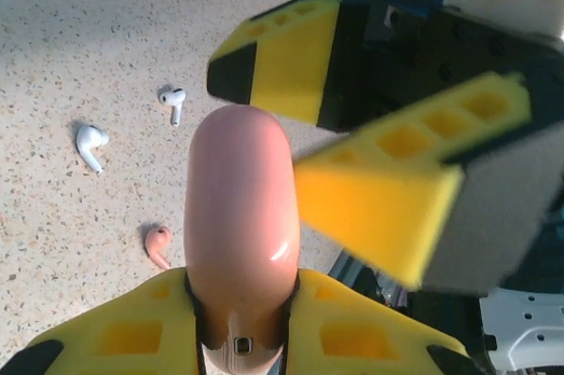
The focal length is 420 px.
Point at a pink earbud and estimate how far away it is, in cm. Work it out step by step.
Location: (159, 237)
Opposite edges: (156, 264), (159, 227)
Apparent size = √((159 − 156)² + (264 − 227)²) = 37 px
Actual size ≈ 2.6 cm
Distance from the camera = focal length × actual size / apparent size = 420 × 2.6 / 37 = 29.5 cm
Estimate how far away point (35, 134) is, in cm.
26.3
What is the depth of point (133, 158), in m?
0.317
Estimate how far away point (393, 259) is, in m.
0.102
